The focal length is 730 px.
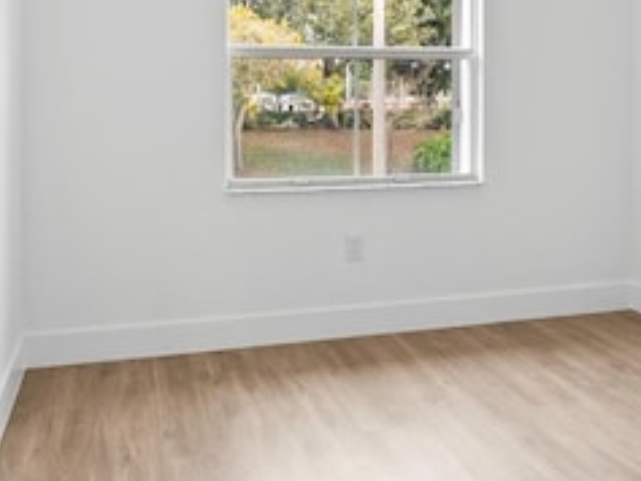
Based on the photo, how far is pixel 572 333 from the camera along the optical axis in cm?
368

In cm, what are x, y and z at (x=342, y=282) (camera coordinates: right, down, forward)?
(11, 17, 360)

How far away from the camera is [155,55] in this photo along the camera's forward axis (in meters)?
3.19

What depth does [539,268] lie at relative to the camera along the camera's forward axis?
12.8 feet

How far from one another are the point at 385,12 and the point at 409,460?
6.92 ft

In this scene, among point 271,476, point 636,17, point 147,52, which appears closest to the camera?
point 271,476

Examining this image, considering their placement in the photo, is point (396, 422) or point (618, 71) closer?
point (396, 422)

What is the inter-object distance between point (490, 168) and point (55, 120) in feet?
6.91

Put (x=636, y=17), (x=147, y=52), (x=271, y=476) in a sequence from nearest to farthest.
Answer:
(x=271, y=476) → (x=147, y=52) → (x=636, y=17)

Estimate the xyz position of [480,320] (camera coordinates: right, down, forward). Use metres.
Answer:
(0.81, 0.37, 3.82)

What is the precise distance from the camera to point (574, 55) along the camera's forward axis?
3756 mm

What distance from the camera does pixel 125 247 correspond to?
130 inches

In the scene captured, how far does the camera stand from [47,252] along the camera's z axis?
10.6 ft

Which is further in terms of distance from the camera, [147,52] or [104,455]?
[147,52]

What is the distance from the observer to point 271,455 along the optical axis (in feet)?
8.28

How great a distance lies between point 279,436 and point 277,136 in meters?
1.44

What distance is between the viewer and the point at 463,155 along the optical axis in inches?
149

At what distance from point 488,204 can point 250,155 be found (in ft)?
4.07

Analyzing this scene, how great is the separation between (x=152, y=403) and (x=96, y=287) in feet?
2.16

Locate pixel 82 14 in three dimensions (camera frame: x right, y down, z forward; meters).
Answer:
(-1.03, -0.99, 3.07)

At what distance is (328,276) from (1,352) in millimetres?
1470

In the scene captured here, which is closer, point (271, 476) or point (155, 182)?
point (271, 476)

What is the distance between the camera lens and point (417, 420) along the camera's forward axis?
2.77 m
